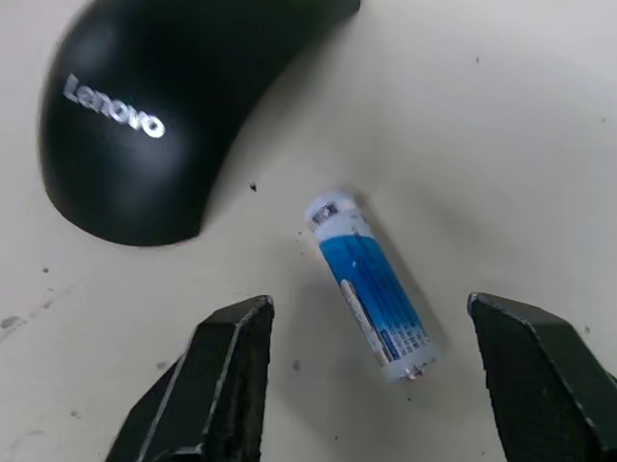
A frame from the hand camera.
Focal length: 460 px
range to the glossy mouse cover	0.110 m
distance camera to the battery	0.111 m
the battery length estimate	0.052 m
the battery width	0.014 m
